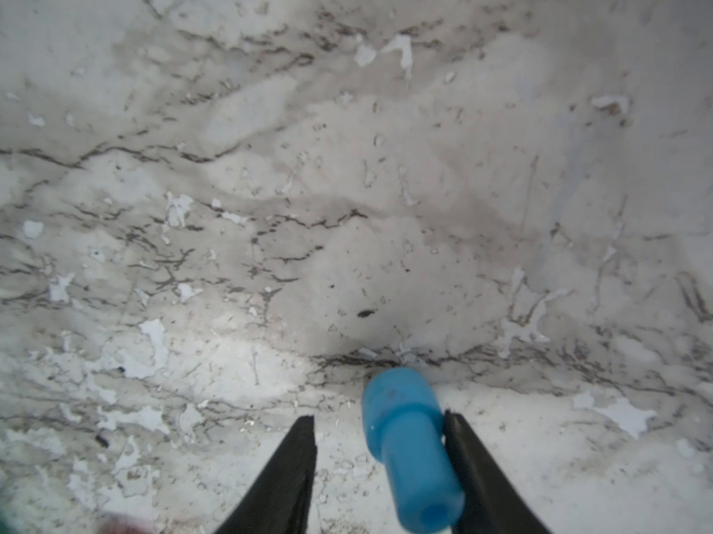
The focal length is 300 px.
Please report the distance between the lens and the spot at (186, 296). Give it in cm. ~10.5 cm
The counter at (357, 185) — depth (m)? ~0.092 m
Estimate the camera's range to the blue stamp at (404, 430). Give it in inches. ~3.3 in
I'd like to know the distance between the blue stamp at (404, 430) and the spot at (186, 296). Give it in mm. ~82 mm
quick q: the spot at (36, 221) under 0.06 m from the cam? No
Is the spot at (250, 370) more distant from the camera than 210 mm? No
